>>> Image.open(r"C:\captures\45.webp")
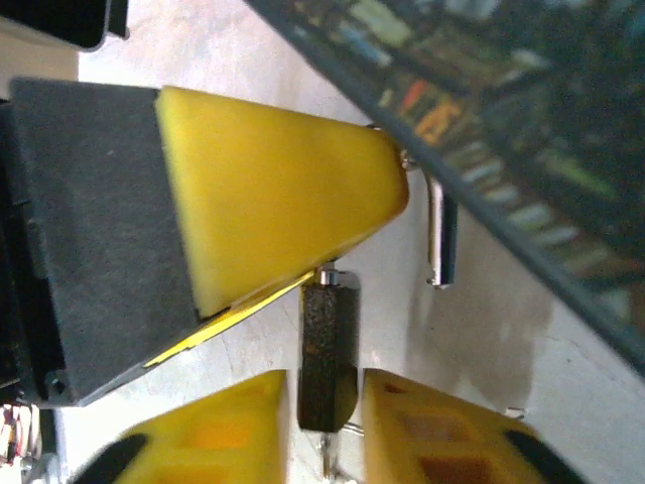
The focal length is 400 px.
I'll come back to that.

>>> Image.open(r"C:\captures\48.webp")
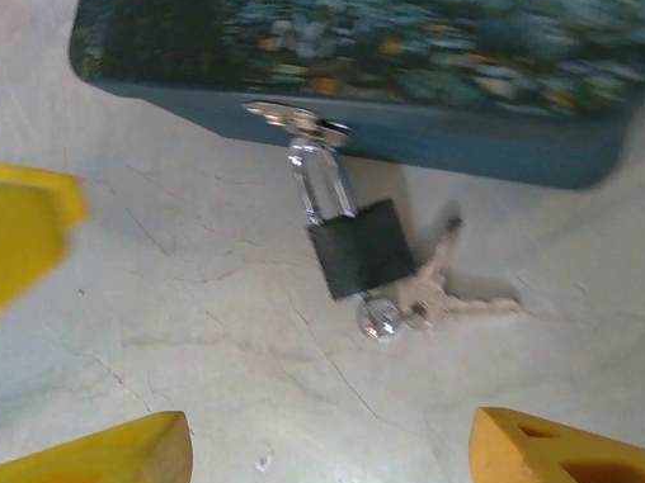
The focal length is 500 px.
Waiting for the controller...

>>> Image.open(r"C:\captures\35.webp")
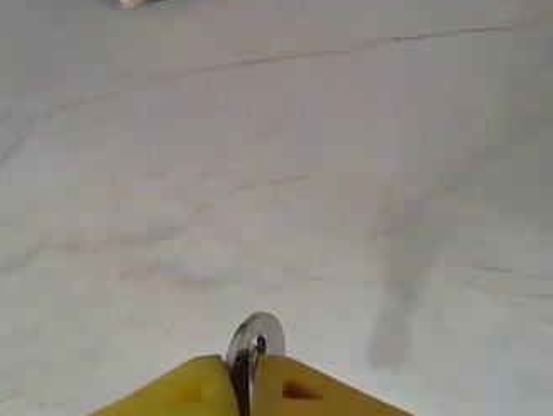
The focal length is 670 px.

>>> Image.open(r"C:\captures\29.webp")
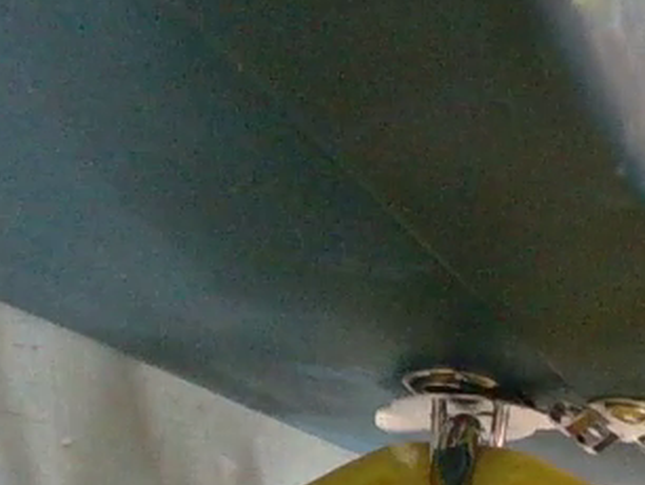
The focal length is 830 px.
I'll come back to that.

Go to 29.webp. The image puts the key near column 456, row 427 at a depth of 93 mm.
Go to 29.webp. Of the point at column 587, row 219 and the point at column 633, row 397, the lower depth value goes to the point at column 587, row 219.
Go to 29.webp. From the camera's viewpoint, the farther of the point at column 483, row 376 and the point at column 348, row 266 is the point at column 483, row 376.
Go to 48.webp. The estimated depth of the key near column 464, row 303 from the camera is 172 mm.
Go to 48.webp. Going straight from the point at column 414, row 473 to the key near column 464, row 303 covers 62 mm.
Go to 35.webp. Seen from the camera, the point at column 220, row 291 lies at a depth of 162 mm.
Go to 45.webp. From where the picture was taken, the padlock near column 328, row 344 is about 77 mm away.
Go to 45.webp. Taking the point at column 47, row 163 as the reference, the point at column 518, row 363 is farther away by 31 mm.
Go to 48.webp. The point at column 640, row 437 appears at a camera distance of 144 mm.
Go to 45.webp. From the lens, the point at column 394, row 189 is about 70 mm away.
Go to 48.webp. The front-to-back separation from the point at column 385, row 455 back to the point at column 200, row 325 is 46 mm.
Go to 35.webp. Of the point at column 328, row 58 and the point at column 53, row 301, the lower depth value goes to the point at column 328, row 58.
